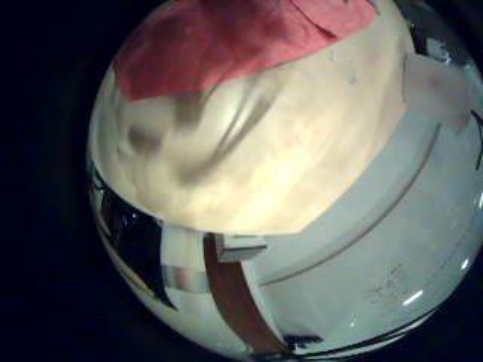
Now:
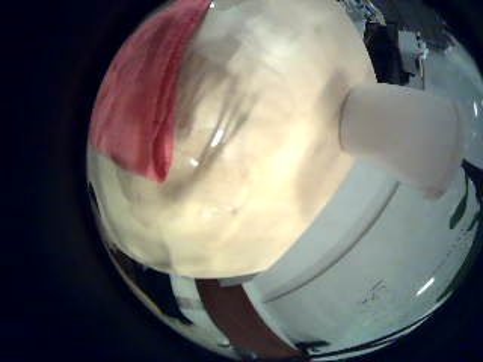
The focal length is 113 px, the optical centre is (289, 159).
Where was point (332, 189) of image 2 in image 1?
[390, 131]
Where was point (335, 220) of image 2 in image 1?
[360, 196]
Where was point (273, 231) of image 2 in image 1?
[352, 149]
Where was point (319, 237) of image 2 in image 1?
[340, 213]
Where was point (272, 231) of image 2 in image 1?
[352, 148]
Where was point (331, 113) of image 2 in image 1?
[400, 59]
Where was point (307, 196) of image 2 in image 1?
[382, 119]
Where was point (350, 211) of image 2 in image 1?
[377, 188]
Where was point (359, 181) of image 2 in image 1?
[388, 159]
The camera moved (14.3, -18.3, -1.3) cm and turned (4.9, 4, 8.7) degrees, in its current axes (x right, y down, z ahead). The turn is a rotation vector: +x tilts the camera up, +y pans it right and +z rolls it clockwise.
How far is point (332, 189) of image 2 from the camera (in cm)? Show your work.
Match in image 1: (390, 131)
Lens distortion: too large to triangulate
Estimated depth ≈ 29.6 cm
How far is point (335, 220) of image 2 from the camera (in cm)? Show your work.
Match in image 1: (360, 196)
Lens distortion: too large to triangulate
Estimated depth ≈ 66.2 cm
